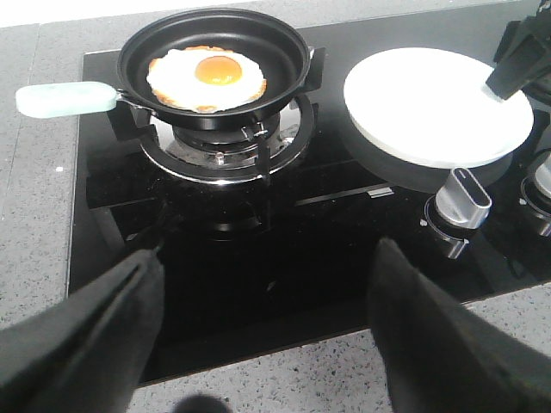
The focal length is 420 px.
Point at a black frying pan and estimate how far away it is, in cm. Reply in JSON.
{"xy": [255, 34], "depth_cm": 41.7}
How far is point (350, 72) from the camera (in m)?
0.459
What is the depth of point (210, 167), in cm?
38.2
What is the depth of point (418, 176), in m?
0.390
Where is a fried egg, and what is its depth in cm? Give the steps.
Pixel: (201, 79)
Edge pixels: (151, 85), (262, 72)
Apparent size = sqrt((262 - 151)^2 + (85 - 72)^2) = 112 px
Actual size: about 9.7 cm
Depth = focal length * actual size / apparent size = 420 * 9.7 / 112 = 36.4 cm
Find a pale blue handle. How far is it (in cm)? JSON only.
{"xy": [75, 98], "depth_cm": 28.9}
